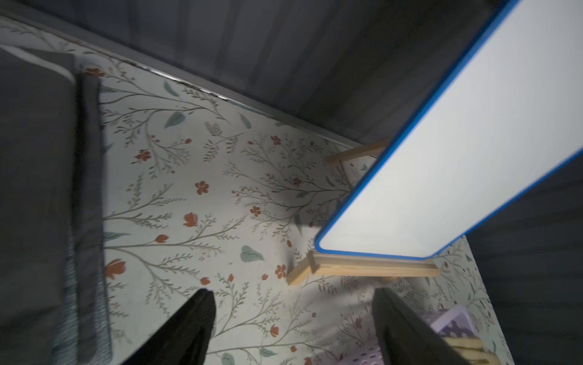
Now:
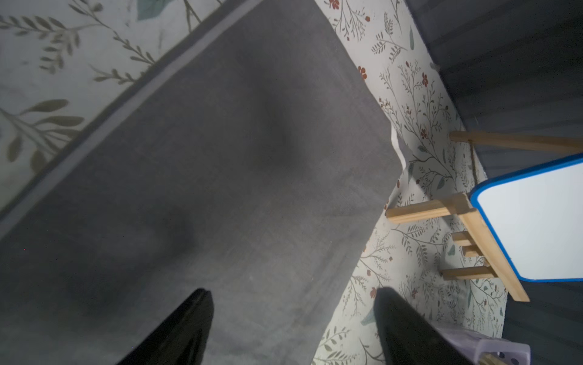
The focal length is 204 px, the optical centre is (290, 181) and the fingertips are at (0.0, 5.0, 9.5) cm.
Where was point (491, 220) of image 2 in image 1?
[351, 249]
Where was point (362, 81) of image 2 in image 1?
[204, 193]
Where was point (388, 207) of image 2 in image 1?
[287, 271]
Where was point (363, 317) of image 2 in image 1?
out of view
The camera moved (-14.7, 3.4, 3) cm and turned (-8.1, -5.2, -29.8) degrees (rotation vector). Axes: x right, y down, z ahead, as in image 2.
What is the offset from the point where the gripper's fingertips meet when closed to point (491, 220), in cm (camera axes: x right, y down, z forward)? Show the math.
In image 1: (351, 249)
Lens distortion: small
Corrected for the turn = (351, 249) rotated by (8.1, 5.2, 29.8) degrees = (333, 246)
Disparity in x = 333 - 491 = -158 px
Pixels from centre = 333 - 290 = 43 px
Depth = (focal length * move right - pixels from centre * move ahead) / disparity = (204 * (-14.7) - 43 * 3) / (-158) = (-2998.8 - 129) / (-158) = -3127.8 / (-158) = 19.8 cm
Right of the camera ~ 19.6 cm
Down from the camera ~ 3.5 cm
Offset = (right, down, depth) - fingertips = (19.6, 3.5, 19.8) - (0.0, 5.0, 9.5) = (19.6, -1.5, 10.3) cm
Between the fingers? no
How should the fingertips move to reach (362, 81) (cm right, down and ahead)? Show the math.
In image 1: (204, 193)
Lens distortion: small
Corrected for the turn = (204, 193) rotated by (8.1, 5.2, 29.8) degrees = (236, 126)
Disparity in x = 236 - 362 = -126 px
Pixels from centre = 236 - 290 = -54 px
Depth = (focal length * move right - pixels from centre * move ahead) / disparity = (204 * (-14.7) - (-54) * 3) / (-126) = (-2998.8 - (-162)) / (-126) = -2836.8 / (-126) = 22.5 cm
Right of the camera ~ 7.9 cm
Down from the camera ~ -10.4 cm
Offset = (right, down, depth) - fingertips = (7.9, -10.4, 22.5) - (0.0, 5.0, 9.5) = (7.9, -15.4, 13.0) cm
Between the fingers? no
